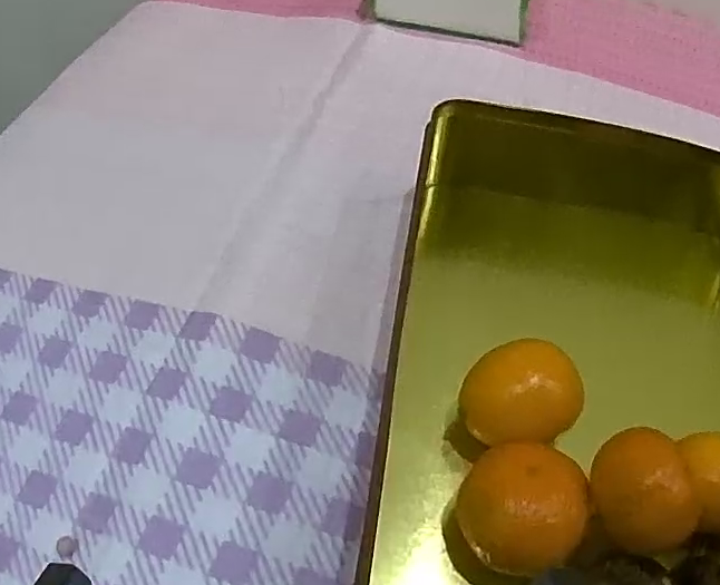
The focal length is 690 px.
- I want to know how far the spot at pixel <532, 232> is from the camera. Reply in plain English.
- The camera's distance to the spot at pixel <532, 232> comes out to 29.4 cm.
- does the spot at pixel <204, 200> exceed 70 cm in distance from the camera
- No
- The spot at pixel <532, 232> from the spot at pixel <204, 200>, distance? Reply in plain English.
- Measured in 3D, the distance from the spot at pixel <532, 232> to the spot at pixel <204, 200> is 14.5 cm.
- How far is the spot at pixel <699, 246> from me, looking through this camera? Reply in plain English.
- The spot at pixel <699, 246> lies at roughly 29.6 cm from the camera.
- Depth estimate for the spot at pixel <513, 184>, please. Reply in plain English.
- From the viewpoint of this photo, the spot at pixel <513, 184> is 30.3 cm away.
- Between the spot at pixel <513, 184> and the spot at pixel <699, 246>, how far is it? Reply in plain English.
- Going straight from the spot at pixel <699, 246> to the spot at pixel <513, 184> covers 9.4 cm.
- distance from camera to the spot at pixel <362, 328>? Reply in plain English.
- In this image, the depth of the spot at pixel <362, 328> is roughly 25.8 cm.
